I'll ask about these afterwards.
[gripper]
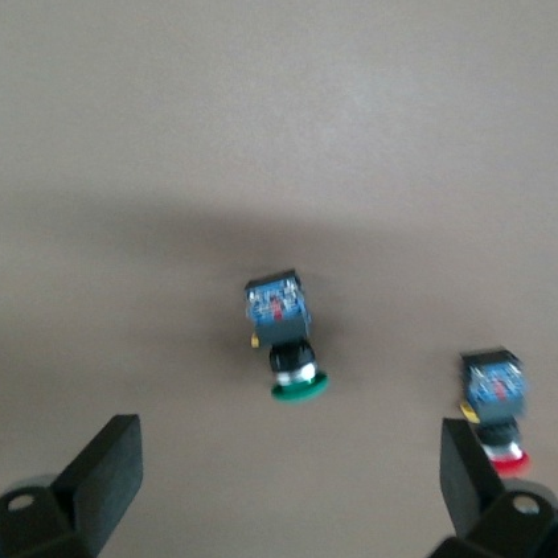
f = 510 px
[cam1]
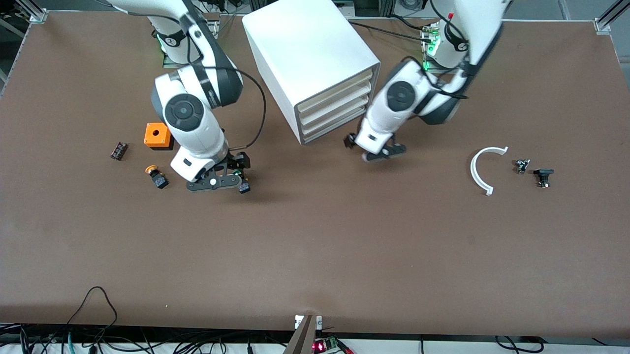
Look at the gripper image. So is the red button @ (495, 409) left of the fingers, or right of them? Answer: right
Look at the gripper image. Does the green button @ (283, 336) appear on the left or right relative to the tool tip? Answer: left
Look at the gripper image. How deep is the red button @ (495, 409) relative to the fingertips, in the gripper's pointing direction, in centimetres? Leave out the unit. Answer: 16.5
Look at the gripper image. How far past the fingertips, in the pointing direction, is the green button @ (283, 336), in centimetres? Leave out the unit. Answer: 15.7
